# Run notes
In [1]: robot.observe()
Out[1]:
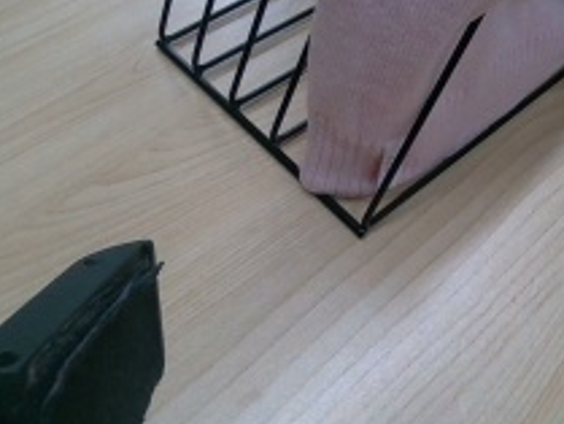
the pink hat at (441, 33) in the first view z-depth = 18.7 cm
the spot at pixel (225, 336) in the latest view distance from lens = 23.3 cm
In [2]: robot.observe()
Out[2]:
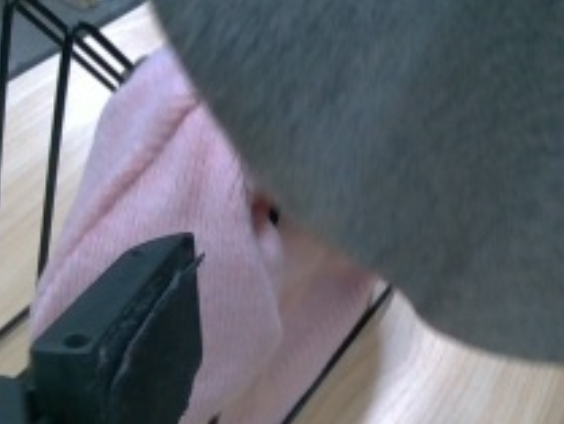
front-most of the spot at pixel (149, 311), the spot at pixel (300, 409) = the spot at pixel (149, 311)
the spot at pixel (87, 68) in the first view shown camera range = 31.8 cm
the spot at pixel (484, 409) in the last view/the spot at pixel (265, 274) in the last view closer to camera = the spot at pixel (265, 274) in the last view
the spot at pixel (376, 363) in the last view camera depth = 31.1 cm
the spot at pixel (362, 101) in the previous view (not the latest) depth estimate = 21.3 cm
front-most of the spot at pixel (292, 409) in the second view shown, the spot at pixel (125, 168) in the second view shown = the spot at pixel (125, 168) in the second view shown
